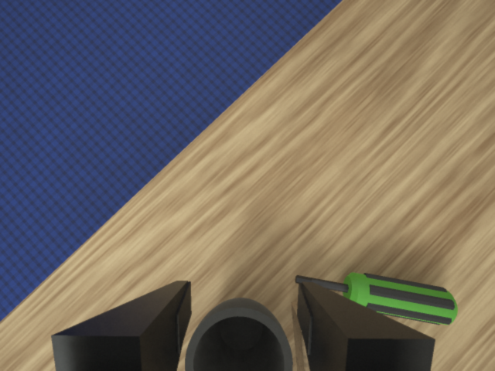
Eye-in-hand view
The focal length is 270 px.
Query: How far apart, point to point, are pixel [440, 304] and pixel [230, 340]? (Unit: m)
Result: 0.136 m
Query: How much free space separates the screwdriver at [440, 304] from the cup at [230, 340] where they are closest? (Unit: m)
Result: 0.025 m
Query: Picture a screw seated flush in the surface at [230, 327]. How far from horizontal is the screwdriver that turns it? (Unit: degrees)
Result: 90 degrees
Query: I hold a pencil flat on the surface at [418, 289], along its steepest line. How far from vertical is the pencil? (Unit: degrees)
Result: 38 degrees
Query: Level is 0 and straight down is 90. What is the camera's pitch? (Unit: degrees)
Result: 85 degrees
